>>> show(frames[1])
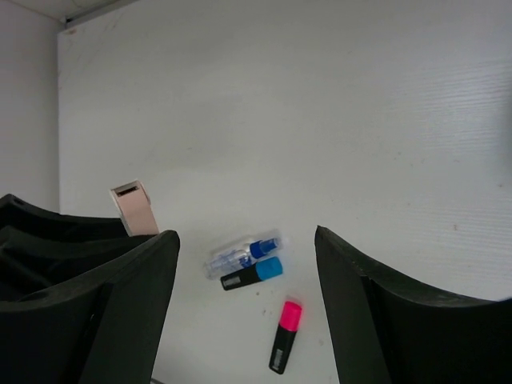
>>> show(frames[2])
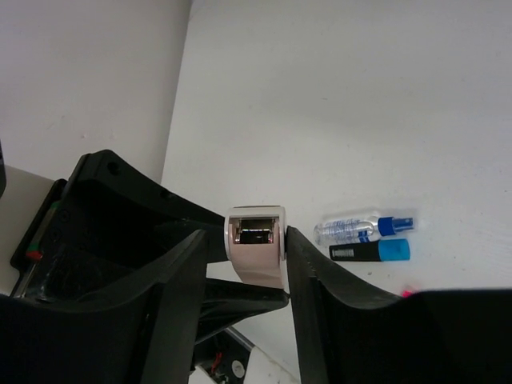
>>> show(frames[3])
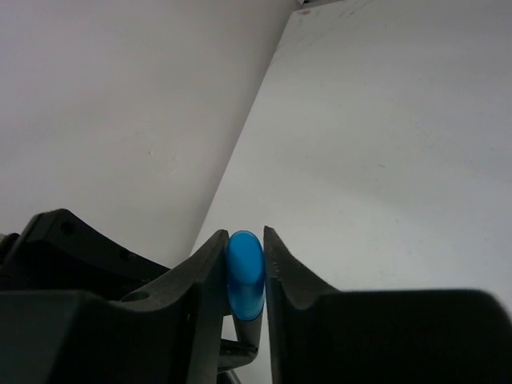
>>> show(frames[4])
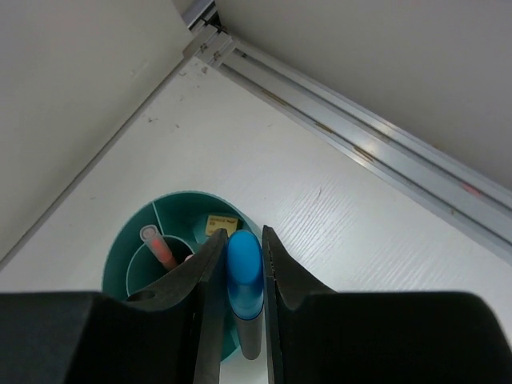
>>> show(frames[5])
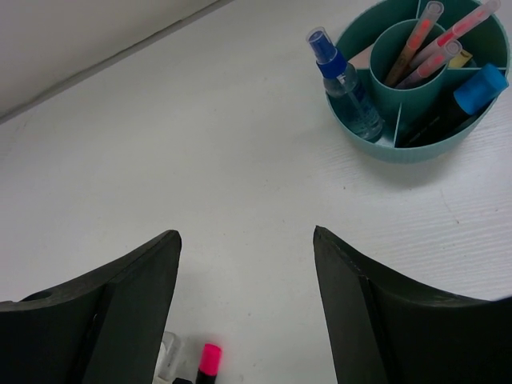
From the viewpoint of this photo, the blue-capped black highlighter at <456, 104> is 26.7 centimetres away.
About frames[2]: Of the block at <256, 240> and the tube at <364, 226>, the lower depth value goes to the block.
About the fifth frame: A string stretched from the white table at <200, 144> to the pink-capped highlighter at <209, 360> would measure 29.9 centimetres.
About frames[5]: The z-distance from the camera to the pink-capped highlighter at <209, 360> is 41.2 centimetres.
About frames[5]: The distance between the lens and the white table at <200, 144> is 47.1 centimetres.
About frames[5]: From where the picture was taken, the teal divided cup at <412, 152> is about 28.1 centimetres away.
